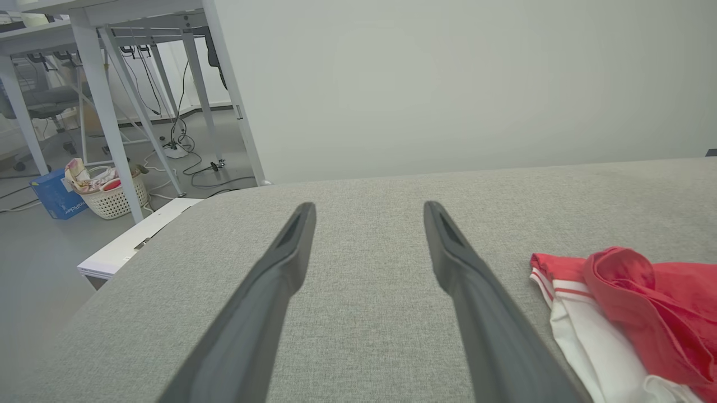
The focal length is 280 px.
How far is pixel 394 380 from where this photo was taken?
0.192 metres

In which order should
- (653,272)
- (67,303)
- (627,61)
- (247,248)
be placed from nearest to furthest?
(653,272)
(247,248)
(627,61)
(67,303)

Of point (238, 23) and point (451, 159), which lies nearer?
point (238, 23)

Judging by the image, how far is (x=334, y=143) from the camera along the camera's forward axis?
0.699 meters

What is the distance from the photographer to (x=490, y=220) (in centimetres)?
32.5

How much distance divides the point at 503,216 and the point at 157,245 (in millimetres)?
465

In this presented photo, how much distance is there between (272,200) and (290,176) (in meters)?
0.336

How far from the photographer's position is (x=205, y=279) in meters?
0.298

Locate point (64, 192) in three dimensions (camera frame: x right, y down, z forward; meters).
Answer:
(-1.387, 0.008, 1.223)

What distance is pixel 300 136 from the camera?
699 millimetres

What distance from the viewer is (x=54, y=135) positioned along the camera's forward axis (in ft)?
6.683

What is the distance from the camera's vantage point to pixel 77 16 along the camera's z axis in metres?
0.713

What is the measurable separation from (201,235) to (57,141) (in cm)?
280.2

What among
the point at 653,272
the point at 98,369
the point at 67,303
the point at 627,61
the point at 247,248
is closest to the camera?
the point at 653,272

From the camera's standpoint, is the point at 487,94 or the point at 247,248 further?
the point at 487,94

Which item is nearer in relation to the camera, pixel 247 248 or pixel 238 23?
pixel 247 248

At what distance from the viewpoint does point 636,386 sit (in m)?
0.168

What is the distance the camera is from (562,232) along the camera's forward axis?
296 millimetres

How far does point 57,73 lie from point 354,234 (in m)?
3.002

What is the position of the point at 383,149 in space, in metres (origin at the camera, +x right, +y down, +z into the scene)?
(0.065, -0.107, 0.692)

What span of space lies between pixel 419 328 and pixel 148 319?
0.853ft

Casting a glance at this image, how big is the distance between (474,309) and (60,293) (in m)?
1.347

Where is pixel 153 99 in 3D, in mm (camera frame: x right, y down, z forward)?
(-1889, -846, 2465)
